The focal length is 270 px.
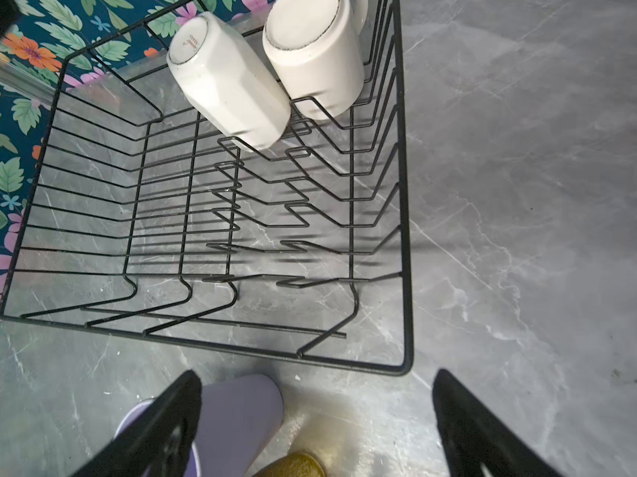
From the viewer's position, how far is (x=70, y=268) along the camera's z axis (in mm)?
462

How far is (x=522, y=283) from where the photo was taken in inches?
9.07

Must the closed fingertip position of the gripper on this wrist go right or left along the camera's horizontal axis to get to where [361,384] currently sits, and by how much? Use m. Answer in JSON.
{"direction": "right", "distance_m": 0.044}

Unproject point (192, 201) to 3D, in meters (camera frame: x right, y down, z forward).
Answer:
(-0.183, -0.051, 0.381)

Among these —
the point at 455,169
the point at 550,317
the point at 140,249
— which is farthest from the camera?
the point at 140,249

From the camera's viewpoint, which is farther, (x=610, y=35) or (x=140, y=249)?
(x=140, y=249)

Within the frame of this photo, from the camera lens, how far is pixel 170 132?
1.409 feet

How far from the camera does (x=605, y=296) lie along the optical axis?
0.692ft

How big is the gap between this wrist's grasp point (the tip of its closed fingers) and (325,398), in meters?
0.20

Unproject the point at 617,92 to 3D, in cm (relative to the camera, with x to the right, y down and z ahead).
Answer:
(24.9, -11.4, 23.0)

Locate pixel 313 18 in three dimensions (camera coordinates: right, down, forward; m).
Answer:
(-0.005, -0.174, 0.222)

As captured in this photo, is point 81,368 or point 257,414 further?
point 81,368

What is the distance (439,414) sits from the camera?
90 millimetres

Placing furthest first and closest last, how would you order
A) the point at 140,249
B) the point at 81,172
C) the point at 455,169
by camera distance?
the point at 81,172 > the point at 140,249 > the point at 455,169

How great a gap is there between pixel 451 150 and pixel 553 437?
0.761 feet

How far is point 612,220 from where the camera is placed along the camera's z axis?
0.713 feet

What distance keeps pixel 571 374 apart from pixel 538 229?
0.344 ft

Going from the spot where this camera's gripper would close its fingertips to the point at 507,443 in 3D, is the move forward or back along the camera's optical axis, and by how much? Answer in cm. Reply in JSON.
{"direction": "back", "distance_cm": 3.1}

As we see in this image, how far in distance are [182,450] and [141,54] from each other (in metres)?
0.65

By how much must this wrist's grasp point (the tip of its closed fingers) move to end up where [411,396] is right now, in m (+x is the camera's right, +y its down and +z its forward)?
(0.085, 0.082, 0.148)

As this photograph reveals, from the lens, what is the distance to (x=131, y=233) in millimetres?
415

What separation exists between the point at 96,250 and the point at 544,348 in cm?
60.8

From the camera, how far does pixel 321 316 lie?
11.25 inches

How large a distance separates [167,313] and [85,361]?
181mm

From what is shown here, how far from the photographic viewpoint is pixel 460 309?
0.797 ft

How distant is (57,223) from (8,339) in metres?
0.22

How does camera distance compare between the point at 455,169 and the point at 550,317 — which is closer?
the point at 550,317
